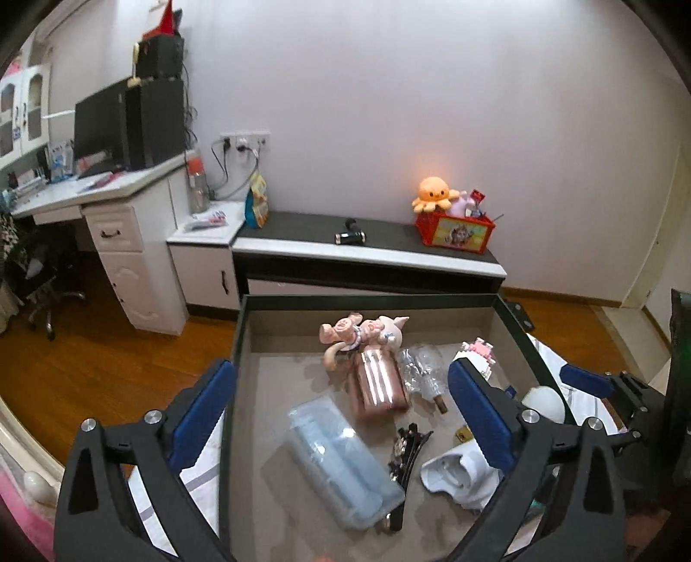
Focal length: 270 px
Can you tell me whether the surface at (397, 103) or the surface at (220, 330) is closer to the camera? Answer in a sentence.
That's the surface at (397, 103).
Can you tell me whether the surface at (258, 479) or the surface at (238, 303) is closer to the camera? Answer in a sentence.
That's the surface at (258, 479).
Between the surface at (258, 479) and the surface at (220, 330), what's the distance? Tell me briefly.
Roughly 1124 mm in a straight line.
Quick one: depth of the surface at (143, 345)? Tell me briefly.
989 mm.
How far does the surface at (513, 166) lie from the point of view of this shot? Tell me briefly.
Estimated at 1072 mm.
